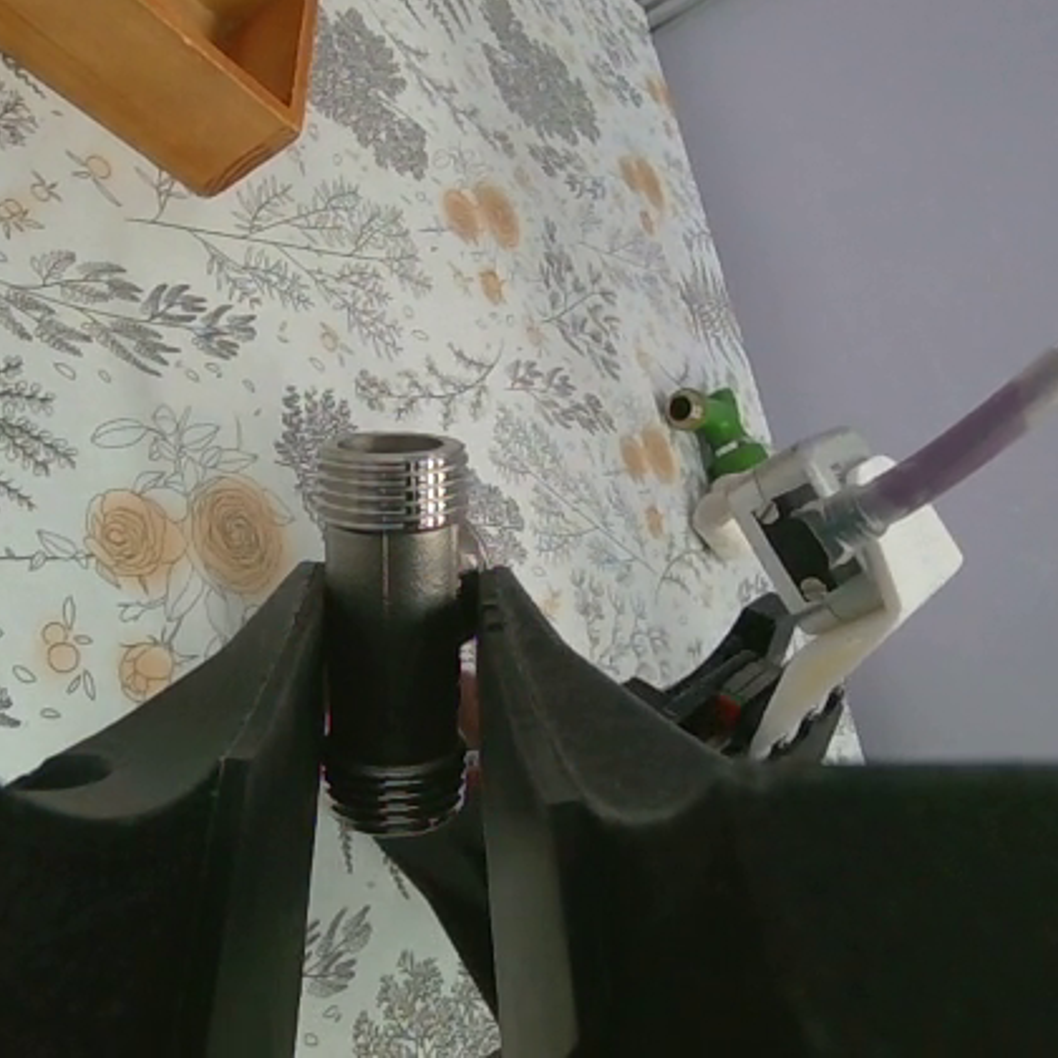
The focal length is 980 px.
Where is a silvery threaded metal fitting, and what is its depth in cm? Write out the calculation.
Position in the image: (394, 489)
Endpoints: (392, 434), (392, 835)
Size in the image = 835 − 434 = 401 px
True size ≈ 5.2 cm
Depth = focal length × true size ÷ size in the image = 980 × 5.2 ÷ 401 = 12.7 cm
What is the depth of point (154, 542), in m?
0.287
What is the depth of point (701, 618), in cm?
58.4
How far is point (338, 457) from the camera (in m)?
0.124
